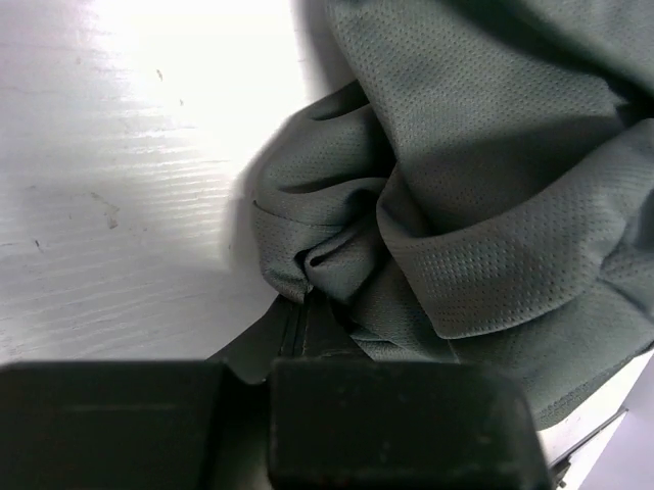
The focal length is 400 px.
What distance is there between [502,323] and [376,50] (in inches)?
2.91

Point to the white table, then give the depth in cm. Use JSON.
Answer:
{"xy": [124, 184], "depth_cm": 10.6}

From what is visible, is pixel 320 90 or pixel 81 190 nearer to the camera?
pixel 81 190

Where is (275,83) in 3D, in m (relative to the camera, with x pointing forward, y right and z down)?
(0.115, -0.013, -0.048)

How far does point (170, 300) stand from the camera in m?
0.128

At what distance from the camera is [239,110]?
11.3 centimetres

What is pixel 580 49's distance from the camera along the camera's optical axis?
0.334 ft

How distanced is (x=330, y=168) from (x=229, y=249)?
0.140 feet

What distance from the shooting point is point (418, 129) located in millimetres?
108

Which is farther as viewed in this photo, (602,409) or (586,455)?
(586,455)

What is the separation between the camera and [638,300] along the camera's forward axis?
91mm

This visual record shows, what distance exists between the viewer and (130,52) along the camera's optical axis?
0.093 metres

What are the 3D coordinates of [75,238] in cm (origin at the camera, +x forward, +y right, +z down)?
(10.5, -6.4, -0.3)

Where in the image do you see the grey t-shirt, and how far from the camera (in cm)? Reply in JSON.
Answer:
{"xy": [480, 204], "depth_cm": 10.4}

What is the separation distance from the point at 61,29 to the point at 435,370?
101mm

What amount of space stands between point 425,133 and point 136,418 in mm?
99

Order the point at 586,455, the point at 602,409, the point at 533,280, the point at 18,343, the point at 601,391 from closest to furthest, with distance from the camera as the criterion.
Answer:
the point at 533,280 < the point at 18,343 < the point at 601,391 < the point at 602,409 < the point at 586,455

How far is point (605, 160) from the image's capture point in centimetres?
8.7

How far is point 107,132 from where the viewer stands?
0.098 metres
